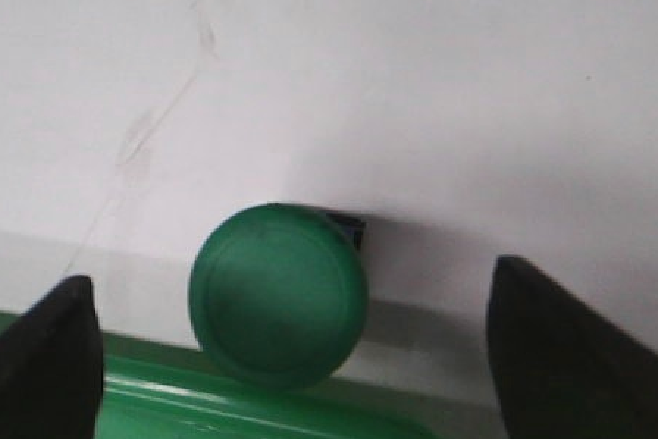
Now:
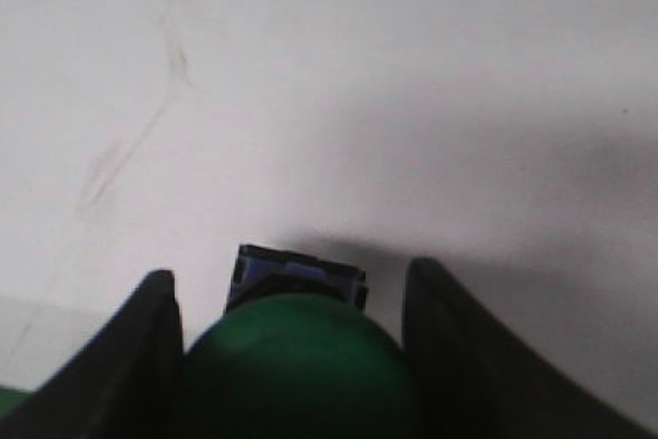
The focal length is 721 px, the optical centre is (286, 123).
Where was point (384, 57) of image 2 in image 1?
[383, 38]
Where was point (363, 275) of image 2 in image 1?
[362, 224]
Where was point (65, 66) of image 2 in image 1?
[110, 44]
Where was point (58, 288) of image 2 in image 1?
[98, 232]
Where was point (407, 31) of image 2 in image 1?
[403, 16]
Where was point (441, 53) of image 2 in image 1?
[431, 34]
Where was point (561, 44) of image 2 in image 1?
[534, 27]
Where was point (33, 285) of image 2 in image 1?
[76, 229]
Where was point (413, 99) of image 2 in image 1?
[407, 72]
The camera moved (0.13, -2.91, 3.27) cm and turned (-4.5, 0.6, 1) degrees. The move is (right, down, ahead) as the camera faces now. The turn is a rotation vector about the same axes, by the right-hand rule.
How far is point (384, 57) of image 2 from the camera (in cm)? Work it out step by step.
In image 1: (383, 38)
Lens distortion: small
Corrected for the turn = (383, 38) rotated by (4.5, -0.6, -1) degrees = (374, -22)
Disparity in y = -22 - 57 = -79 px
Pixels from centre = -22 - 123 = -145 px
Depth = (focal length × move down - pixels from centre × move ahead) / disparity = (721 × (-2.91) - (-145) × 3.27) / (-79) = (-2098.11 - (-474.15)) / (-79) = -1623.96 / (-79) = 20.6 cm
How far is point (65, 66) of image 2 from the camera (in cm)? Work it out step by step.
In image 1: (110, 44)
Lens distortion: small
Corrected for the turn = (110, 44) rotated by (4.5, -0.6, -1) degrees = (98, -11)
Disparity in y = -11 - 66 = -77 px
Pixels from centre = -11 - 123 = -134 px
Depth = (focal length × move down - pixels from centre × move ahead) / disparity = (721 × (-2.91) - (-134) × 3.27) / (-77) = (-2098.11 - (-438.18)) / (-77) = -1659.93 / (-77) = 21.6 cm
